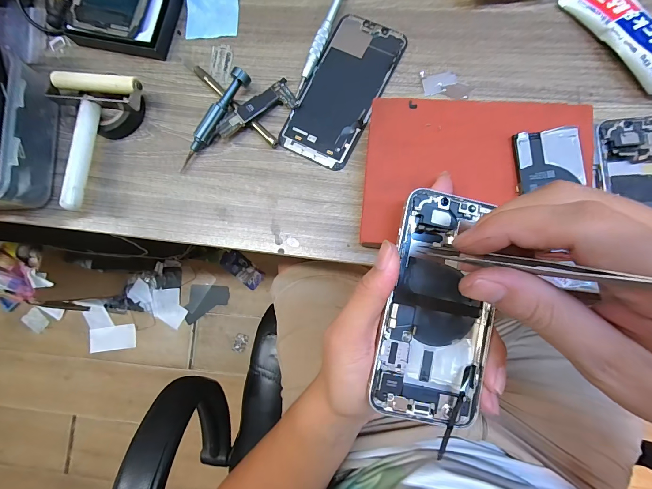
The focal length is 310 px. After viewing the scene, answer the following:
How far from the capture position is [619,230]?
11.2cm

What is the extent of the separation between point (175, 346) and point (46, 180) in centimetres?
87.3

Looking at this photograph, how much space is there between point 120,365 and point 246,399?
779mm

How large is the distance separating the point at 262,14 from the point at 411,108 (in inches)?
7.40

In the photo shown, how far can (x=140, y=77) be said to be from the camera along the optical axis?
306 mm

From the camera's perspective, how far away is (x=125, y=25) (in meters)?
0.296

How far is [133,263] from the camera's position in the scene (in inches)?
42.45

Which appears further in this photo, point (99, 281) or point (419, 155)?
point (99, 281)

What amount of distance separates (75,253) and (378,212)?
92.3 centimetres

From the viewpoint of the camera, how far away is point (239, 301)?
1030 mm

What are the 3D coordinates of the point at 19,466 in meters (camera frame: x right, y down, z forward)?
(-1.031, 0.747, 1.038)

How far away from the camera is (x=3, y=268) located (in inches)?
28.00

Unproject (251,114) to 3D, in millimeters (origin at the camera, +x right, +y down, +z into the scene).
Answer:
(-67, -117, 279)

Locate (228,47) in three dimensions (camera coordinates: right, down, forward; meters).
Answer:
(-0.095, -0.193, 0.302)

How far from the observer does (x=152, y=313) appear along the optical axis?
1.033 m

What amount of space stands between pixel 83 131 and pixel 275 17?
0.680 feet

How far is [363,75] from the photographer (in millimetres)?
287

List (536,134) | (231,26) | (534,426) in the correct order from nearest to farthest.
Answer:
(536,134) → (231,26) → (534,426)

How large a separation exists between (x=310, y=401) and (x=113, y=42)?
37.6 centimetres

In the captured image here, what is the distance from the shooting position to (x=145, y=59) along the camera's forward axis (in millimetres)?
309

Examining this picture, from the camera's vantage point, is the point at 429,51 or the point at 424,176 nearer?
the point at 424,176

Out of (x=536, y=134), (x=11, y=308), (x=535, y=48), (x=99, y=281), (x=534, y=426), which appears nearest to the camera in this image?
(x=536, y=134)

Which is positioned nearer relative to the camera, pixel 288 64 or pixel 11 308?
pixel 288 64
